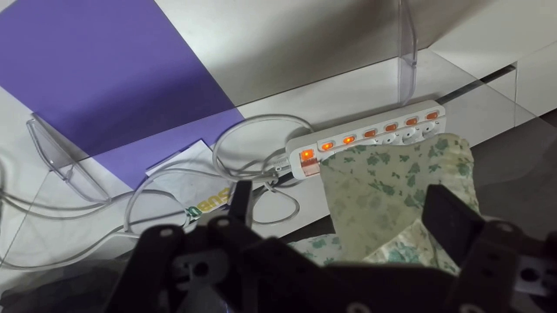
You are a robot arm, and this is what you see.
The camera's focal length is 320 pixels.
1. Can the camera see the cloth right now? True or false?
True
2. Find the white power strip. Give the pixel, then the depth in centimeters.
(365, 126), 59.8 cm
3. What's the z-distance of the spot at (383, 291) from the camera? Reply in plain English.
Approximately 8.6 cm.
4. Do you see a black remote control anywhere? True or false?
False
